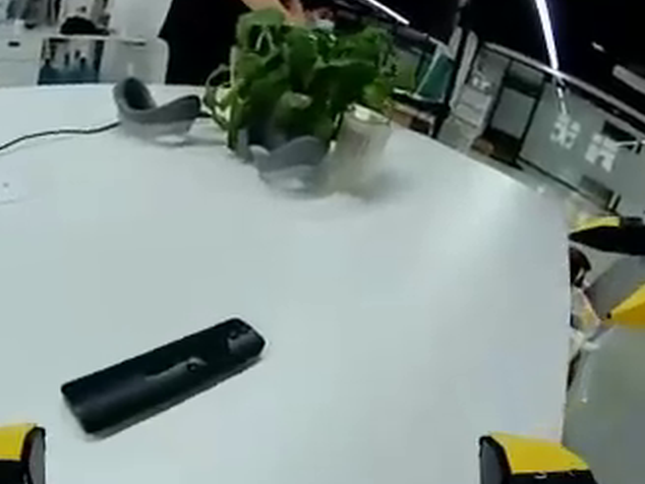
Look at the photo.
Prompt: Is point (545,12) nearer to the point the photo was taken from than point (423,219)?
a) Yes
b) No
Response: b

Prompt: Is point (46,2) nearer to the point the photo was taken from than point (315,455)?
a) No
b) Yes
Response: a

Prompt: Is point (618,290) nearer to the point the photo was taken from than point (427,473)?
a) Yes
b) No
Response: b

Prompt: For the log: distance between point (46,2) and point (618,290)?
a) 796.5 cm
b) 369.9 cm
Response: b

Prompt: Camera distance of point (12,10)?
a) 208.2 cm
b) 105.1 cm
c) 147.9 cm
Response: a

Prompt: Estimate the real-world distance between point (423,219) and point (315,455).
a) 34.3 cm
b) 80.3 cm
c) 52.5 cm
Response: c

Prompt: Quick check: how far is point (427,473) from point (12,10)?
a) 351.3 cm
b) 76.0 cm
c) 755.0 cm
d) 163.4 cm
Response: a

